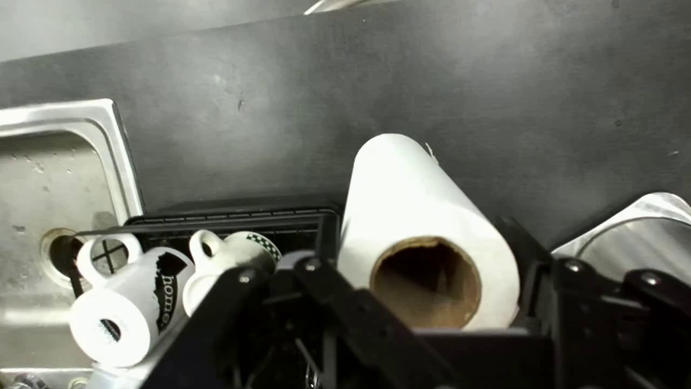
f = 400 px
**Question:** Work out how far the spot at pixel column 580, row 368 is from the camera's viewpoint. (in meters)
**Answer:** 0.073 m

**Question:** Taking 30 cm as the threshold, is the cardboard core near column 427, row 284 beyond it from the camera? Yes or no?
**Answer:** No

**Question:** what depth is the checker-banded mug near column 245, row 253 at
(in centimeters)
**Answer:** 41.5 cm

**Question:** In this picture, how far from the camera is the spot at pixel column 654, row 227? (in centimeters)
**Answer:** 41.0 cm

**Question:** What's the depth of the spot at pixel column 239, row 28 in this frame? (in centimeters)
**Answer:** 44.6 cm

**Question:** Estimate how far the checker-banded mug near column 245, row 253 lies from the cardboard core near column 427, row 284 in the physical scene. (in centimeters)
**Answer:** 27.9 cm

